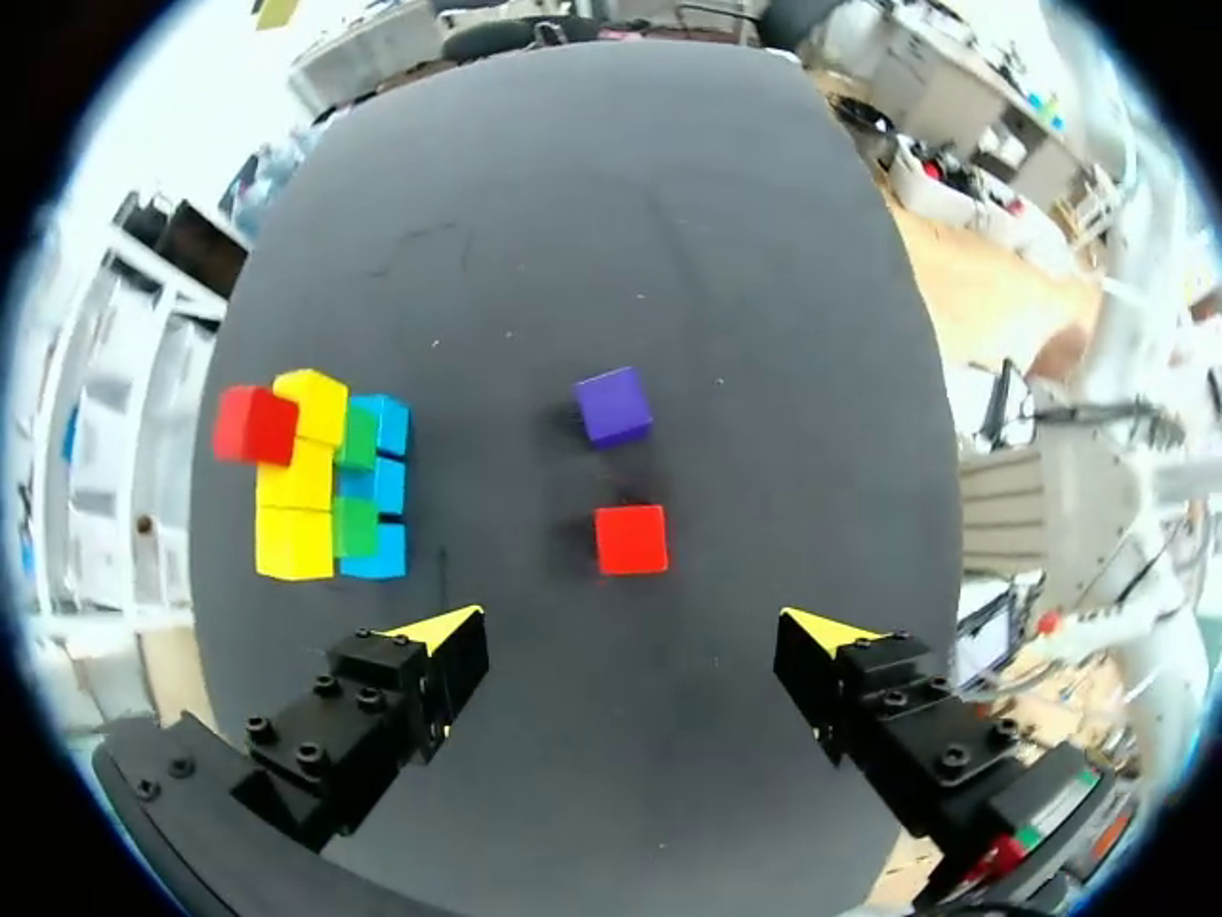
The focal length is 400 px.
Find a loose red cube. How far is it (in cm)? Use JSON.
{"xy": [631, 541], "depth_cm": 17.6}
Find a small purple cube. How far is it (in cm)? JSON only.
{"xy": [611, 405], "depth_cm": 18.6}
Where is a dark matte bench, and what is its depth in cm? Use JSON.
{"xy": [669, 230], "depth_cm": 23.6}
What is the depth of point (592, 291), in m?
0.229
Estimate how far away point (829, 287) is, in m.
0.227
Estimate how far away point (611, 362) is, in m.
0.221
